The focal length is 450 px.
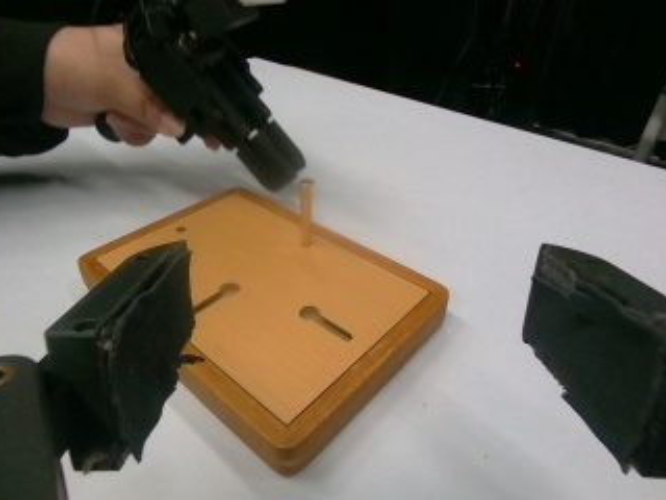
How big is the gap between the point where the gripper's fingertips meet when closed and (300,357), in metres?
0.09

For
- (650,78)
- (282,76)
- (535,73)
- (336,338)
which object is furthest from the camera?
(535,73)

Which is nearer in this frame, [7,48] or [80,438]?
[80,438]

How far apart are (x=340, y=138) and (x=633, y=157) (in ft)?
5.64

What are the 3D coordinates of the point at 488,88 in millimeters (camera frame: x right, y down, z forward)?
(687, -718, 2035)

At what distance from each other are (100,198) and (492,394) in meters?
0.31

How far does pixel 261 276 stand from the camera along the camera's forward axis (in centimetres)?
24.0

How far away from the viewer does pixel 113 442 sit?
0.07 metres

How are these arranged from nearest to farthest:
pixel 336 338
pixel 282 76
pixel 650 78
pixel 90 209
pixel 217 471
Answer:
pixel 217 471 < pixel 336 338 < pixel 90 209 < pixel 282 76 < pixel 650 78

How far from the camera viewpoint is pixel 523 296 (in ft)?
0.88

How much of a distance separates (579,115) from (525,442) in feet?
6.33

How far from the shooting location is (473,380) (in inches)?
8.55

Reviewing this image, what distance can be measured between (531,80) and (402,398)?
2040 mm

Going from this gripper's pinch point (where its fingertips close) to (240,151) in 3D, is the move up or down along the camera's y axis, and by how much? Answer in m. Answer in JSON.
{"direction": "up", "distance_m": 0.073}

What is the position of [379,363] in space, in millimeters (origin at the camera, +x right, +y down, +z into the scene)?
(20, 49, 194)

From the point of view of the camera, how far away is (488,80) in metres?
2.02

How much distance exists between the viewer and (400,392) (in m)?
0.21

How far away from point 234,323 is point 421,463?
3.96 inches

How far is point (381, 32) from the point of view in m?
1.84

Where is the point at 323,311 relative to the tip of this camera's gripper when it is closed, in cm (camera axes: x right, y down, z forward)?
(-0.9, 2.1, 10.7)

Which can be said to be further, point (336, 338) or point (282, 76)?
point (282, 76)

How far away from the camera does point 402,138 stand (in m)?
0.46

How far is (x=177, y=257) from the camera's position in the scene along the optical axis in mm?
89

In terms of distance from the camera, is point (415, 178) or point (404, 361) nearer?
point (404, 361)

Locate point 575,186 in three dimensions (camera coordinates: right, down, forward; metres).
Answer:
(0.203, -0.053, 0.386)

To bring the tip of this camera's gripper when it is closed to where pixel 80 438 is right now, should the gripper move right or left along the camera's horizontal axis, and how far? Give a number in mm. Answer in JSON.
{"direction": "left", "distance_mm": 42}

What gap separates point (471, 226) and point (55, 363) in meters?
0.30
